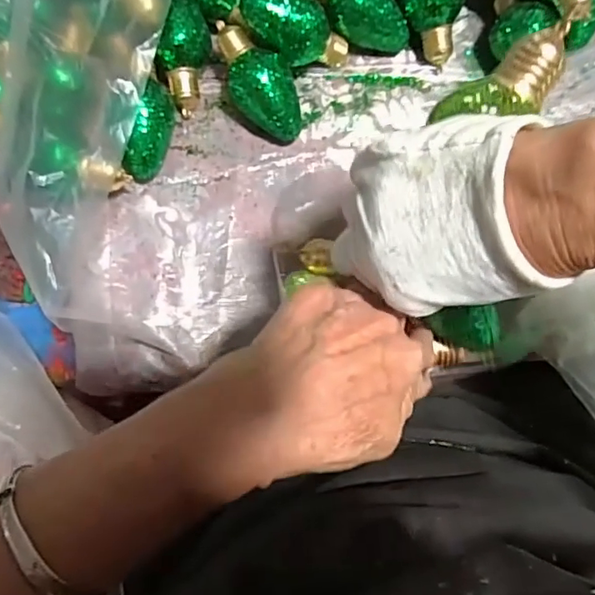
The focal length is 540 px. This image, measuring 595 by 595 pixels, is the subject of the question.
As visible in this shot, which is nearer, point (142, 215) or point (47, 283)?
point (47, 283)

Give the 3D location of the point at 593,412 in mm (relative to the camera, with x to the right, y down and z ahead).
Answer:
(224, 87, 410)

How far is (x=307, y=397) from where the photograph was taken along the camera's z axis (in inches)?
8.32

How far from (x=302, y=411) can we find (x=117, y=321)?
235 mm

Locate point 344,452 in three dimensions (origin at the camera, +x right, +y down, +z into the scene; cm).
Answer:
(1.9, 6.3, 22.1)

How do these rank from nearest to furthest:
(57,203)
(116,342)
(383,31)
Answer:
(57,203) < (116,342) < (383,31)

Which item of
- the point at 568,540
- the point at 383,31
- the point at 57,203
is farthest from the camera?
the point at 383,31

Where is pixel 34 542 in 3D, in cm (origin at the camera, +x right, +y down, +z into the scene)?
(-9.0, 8.4, 18.6)

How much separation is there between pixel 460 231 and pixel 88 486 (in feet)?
0.552

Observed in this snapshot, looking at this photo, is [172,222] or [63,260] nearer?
[63,260]

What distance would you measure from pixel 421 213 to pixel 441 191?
0.46 inches

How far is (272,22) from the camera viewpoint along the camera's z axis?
0.417 meters

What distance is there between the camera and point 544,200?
7.39 inches

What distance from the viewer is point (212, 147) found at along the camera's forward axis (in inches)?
17.75

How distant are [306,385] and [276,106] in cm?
28.3

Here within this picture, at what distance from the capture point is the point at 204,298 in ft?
1.371

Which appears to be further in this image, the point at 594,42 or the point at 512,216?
the point at 594,42

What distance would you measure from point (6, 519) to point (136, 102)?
0.717 feet

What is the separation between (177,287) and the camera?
0.415 m

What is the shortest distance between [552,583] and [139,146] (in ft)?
1.255

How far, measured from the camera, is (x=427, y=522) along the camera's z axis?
224 mm

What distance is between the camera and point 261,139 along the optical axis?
1.482 feet

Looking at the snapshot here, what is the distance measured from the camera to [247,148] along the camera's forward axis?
0.451 metres
